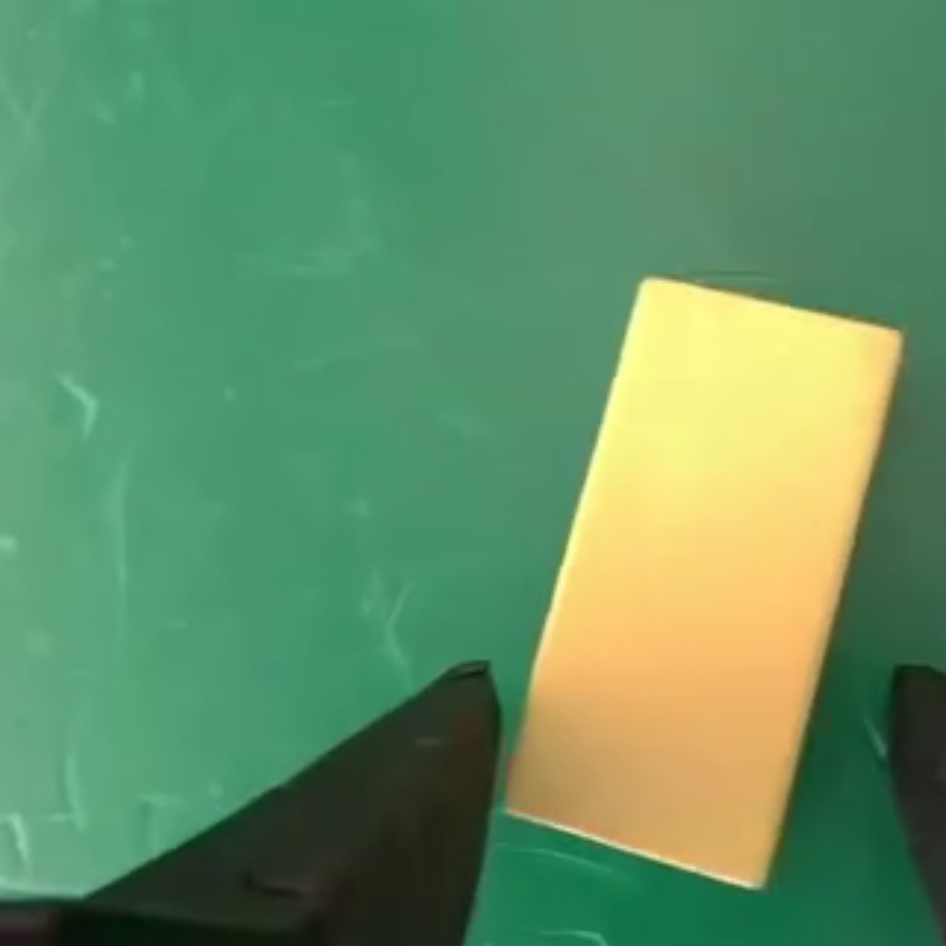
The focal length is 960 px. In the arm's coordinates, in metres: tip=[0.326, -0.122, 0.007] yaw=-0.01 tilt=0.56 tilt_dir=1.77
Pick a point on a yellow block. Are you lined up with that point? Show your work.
Yellow block: pixel (702, 576)
Where the gripper would land: (697, 705)
Gap right in the picture ≈ 0.001 m
Gap up in the picture ≈ 0.012 m
Picture right, in the arm's axes = (cos(yaw), sin(yaw)) = (cos(-0.01), sin(-0.01)) = (1.000, -0.010)
Picture up, in the arm's axes = (-sin(yaw), cos(yaw)) = (0.010, 1.000)
Move = gap right × picture right + gap up × picture up = 0.001 × (1.000, -0.010) + 0.012 × (0.010, 1.000) = (0.001, 0.012) m
Target = tip + move = (0.326, -0.122) + (0.001, 0.012) = (0.327, -0.110) m
Distance to move = √(0.001² + 0.012²) = 0.012 m
Lined up (within 0.02 m)? 0.012 < 0.02, so yes
